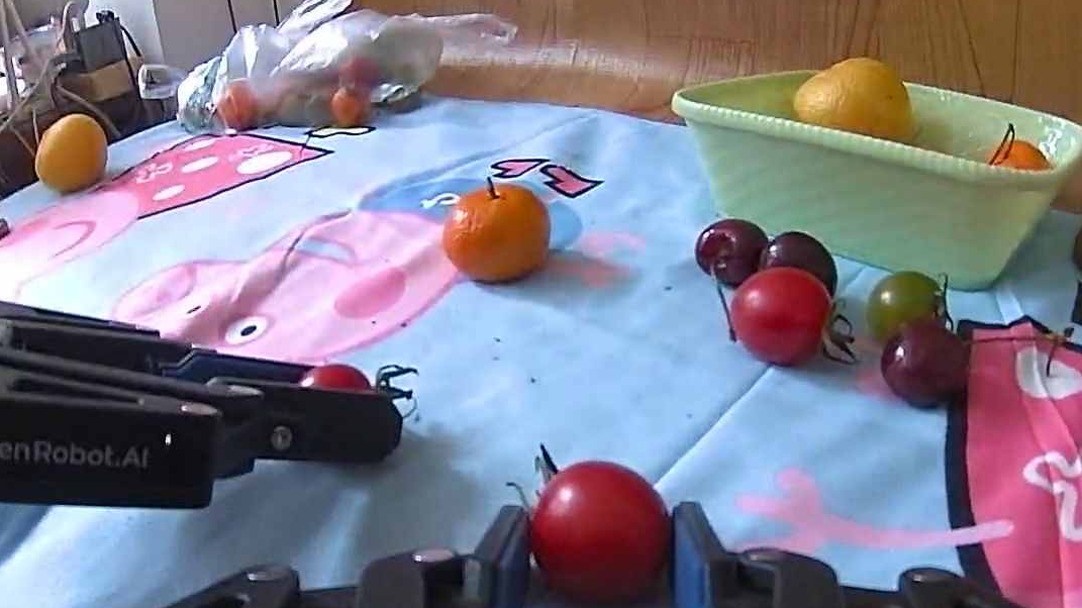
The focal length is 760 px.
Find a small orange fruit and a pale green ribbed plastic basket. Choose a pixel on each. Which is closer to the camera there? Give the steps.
Small orange fruit: at (498, 228), depth ≈ 27.7 cm
Pale green ribbed plastic basket: at (929, 206), depth ≈ 25.1 cm
Compare the depths: 25.1 < 27.7
Answer: pale green ribbed plastic basket
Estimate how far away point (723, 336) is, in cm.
24.5
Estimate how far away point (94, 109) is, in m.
0.685
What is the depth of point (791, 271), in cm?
22.5
